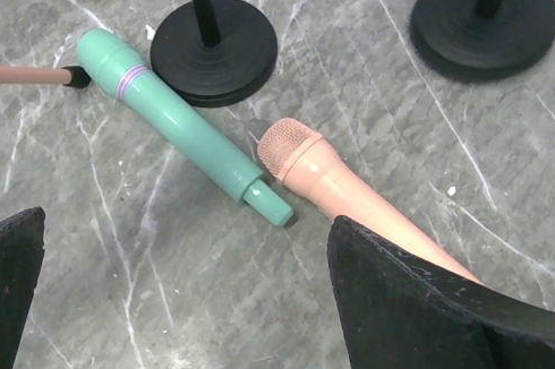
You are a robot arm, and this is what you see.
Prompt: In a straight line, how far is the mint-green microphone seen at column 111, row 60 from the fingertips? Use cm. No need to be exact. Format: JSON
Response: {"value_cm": 29}

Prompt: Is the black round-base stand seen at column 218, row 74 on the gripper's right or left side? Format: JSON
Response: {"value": "right"}

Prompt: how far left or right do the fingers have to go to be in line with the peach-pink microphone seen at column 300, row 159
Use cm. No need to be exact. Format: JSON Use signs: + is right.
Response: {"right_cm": 7}

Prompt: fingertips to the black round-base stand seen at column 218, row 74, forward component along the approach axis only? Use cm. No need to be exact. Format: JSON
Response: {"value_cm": 25}

